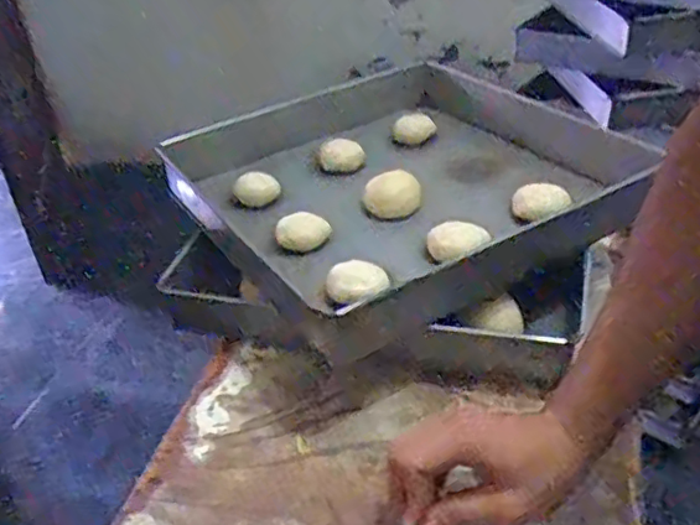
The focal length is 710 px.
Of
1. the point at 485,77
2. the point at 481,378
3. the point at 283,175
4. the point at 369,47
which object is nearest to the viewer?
the point at 481,378

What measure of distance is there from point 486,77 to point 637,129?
24.3cm

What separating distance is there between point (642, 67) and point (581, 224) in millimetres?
541

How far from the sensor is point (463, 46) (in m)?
1.09

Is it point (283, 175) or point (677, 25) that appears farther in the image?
point (677, 25)

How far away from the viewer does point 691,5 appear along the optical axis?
106.4 cm

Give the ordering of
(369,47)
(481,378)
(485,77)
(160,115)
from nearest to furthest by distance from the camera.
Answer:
(481,378) < (160,115) < (369,47) < (485,77)

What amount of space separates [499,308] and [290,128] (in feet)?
1.35

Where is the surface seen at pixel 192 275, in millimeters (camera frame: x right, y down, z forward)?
(-164, 14, 727)

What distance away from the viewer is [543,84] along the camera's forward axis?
1.14 metres

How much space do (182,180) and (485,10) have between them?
57.5cm

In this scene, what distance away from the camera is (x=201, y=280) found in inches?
28.91

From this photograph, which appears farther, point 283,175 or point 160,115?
point 283,175

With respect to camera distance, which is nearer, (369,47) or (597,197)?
(597,197)

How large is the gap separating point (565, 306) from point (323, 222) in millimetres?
254

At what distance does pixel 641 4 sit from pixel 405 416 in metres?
0.79

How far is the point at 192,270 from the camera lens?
28.61 inches

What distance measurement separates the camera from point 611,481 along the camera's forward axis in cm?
53.7

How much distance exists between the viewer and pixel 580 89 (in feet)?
3.73

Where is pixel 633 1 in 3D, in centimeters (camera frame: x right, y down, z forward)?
(42.2, -38.9, 108.1)

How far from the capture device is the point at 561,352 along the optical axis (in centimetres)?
62.7

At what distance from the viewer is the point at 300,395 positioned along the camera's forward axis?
664mm

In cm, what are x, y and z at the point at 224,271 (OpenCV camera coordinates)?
(-13.3, 1.0, 74.3)
